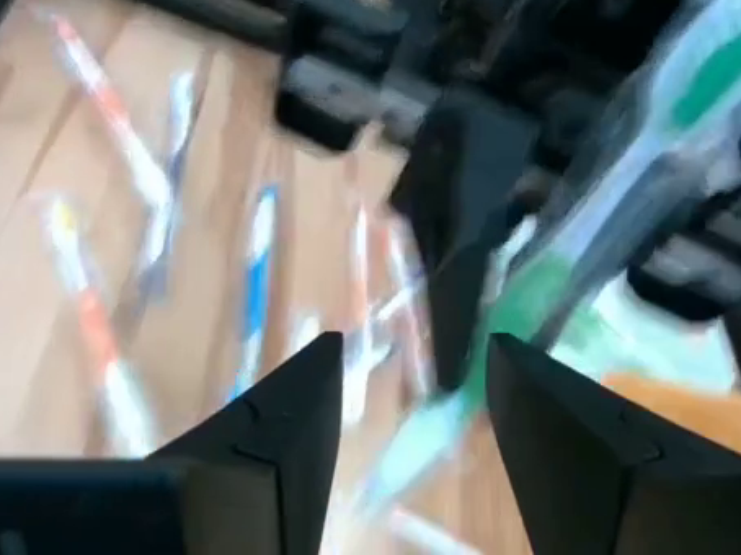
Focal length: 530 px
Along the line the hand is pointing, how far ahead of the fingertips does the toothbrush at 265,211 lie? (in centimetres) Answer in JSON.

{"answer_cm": 27.9}

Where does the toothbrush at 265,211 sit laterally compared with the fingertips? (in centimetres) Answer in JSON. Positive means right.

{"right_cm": -8.4}

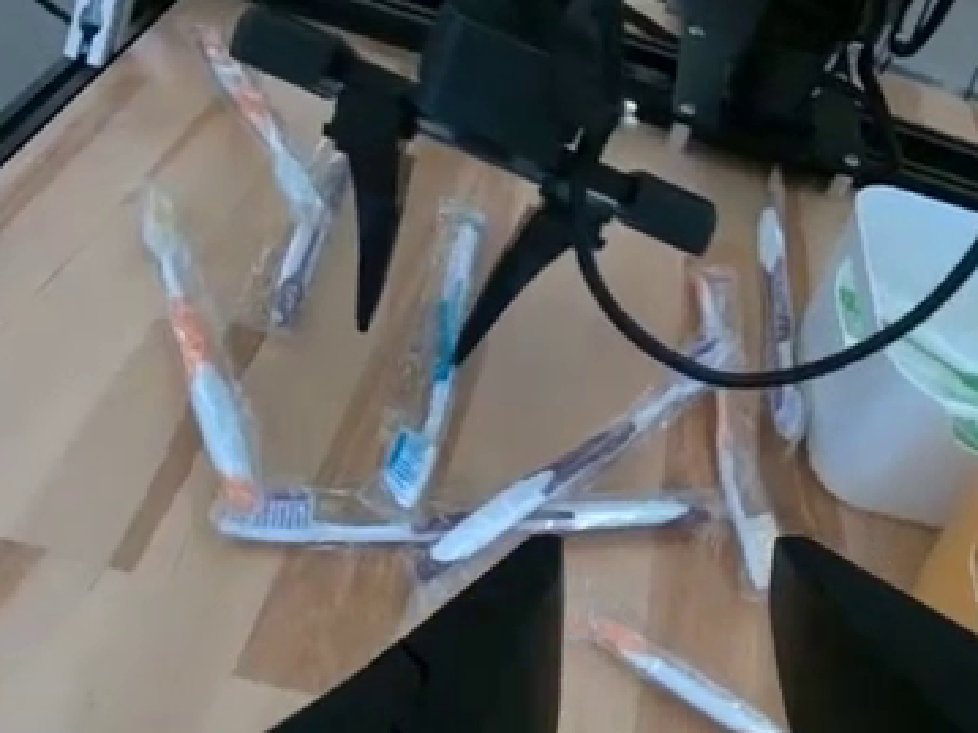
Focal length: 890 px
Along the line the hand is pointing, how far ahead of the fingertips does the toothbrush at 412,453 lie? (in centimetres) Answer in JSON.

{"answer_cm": 22.3}

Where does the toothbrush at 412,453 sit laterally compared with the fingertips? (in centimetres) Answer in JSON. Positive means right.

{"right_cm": -7.9}

